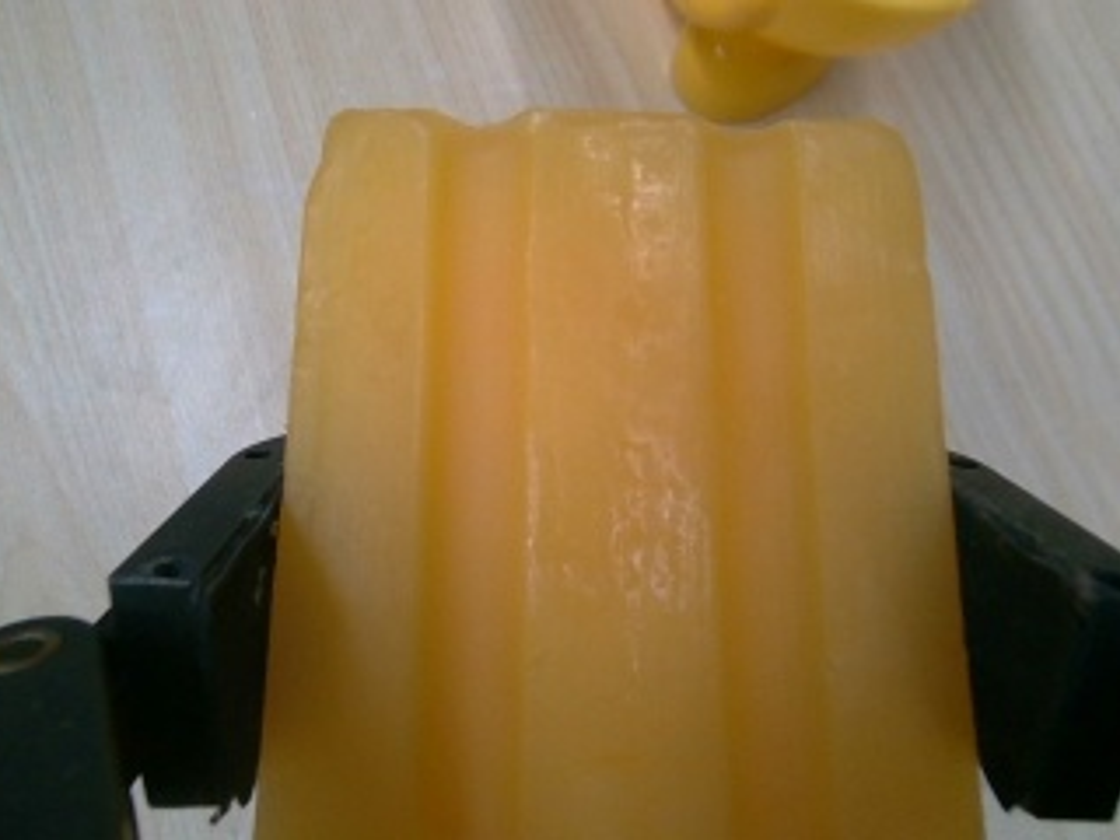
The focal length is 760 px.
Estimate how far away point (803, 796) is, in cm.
7.1
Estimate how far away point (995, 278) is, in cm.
17.2
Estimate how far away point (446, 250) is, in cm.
8.0
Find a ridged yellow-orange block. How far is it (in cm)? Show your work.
Pixel: (617, 593)
Edges: (288, 475), (943, 475)
Span in the image = 943 - 288 = 655 px
True span ≈ 6.6 cm
Depth = focal length × true span / span in the image = 760 × 6.6 / 655 = 7.7 cm
